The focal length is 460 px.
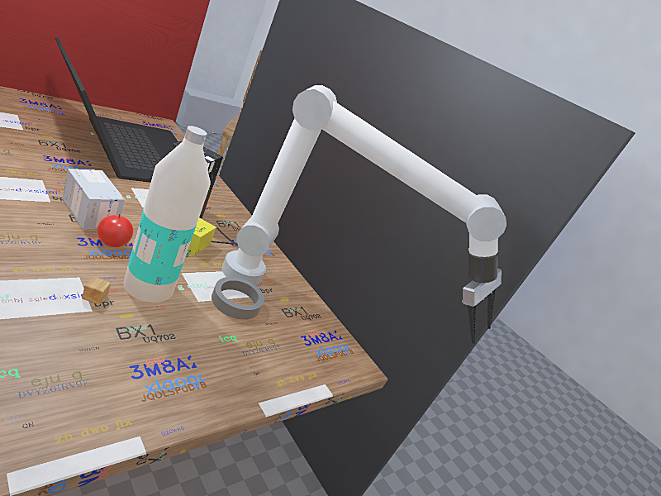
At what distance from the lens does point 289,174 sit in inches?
34.16

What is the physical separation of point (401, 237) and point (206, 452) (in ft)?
2.793

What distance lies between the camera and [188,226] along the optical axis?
76.1 centimetres

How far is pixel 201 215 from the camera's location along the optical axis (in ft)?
3.641

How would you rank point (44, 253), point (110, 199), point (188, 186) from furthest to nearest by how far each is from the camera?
point (110, 199) > point (44, 253) > point (188, 186)

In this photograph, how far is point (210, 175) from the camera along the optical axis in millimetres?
1036

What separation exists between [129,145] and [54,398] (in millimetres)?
849

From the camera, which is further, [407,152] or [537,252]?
[537,252]

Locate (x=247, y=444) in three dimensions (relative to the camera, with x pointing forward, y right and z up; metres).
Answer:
(1.448, -0.260, -0.614)

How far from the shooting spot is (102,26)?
4.330 feet

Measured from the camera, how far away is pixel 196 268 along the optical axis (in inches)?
37.47

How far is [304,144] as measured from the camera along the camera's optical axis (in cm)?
84.1

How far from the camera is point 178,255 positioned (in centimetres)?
78.3

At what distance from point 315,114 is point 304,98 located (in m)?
0.032

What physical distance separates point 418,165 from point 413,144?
1.215ft

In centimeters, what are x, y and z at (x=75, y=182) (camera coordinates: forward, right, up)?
(90.7, -50.0, 12.9)

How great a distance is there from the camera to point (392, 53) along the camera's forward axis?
123.1 cm

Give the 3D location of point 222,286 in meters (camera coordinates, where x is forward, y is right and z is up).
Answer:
(0.912, -0.213, -0.076)

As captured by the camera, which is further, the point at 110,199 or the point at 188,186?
the point at 110,199

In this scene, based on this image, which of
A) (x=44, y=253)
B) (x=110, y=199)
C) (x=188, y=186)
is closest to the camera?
(x=188, y=186)

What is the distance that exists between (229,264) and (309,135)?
0.315 meters

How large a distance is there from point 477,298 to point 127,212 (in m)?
0.760

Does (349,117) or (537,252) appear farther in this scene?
(537,252)
